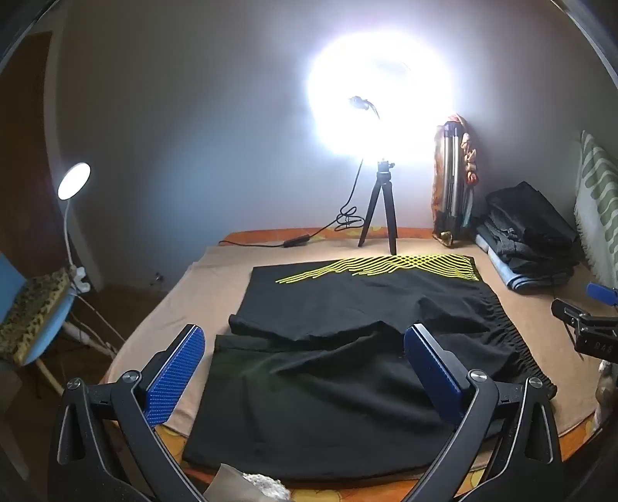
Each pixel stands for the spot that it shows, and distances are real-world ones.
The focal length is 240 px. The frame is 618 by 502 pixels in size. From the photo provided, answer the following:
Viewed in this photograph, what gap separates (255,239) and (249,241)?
19mm

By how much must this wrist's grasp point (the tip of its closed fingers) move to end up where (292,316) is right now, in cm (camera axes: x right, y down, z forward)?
(-2.1, 6.0, 24.0)

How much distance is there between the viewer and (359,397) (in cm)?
23.2

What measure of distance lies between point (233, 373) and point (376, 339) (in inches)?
7.62

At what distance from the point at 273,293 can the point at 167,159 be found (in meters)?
0.618

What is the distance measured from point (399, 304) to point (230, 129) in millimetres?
612

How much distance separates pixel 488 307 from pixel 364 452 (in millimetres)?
287

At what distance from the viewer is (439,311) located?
304 mm

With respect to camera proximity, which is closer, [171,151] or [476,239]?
[476,239]

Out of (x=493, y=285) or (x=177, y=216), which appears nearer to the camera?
(x=493, y=285)

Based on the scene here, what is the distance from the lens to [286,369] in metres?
0.278

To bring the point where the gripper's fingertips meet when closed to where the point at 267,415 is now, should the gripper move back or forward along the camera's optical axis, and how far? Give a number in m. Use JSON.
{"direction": "forward", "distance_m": 0.097}

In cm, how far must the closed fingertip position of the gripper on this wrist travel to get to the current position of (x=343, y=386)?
17.5

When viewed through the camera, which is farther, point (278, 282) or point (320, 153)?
point (320, 153)

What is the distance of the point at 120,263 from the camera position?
1.008 meters

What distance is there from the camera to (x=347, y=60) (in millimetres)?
417

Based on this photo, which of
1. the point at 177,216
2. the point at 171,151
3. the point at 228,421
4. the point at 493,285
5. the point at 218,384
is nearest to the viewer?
the point at 228,421

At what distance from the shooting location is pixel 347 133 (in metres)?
0.502

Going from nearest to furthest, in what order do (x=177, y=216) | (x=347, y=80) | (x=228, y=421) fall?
1. (x=228, y=421)
2. (x=347, y=80)
3. (x=177, y=216)

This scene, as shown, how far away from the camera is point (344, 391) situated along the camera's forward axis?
24.2 cm

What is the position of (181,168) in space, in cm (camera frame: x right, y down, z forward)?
(-41.1, -29.1, 67.3)

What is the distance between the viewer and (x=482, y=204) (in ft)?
1.706

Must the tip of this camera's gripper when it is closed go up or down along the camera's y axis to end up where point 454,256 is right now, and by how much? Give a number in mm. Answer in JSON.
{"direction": "up", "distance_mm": 33}

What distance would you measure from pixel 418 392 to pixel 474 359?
9.9 cm

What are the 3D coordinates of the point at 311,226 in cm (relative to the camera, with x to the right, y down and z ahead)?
(1.7, -8.7, 68.9)

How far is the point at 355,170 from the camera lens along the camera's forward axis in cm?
57.8

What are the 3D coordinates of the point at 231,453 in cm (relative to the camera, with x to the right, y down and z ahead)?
(-8.1, 21.5, 18.3)
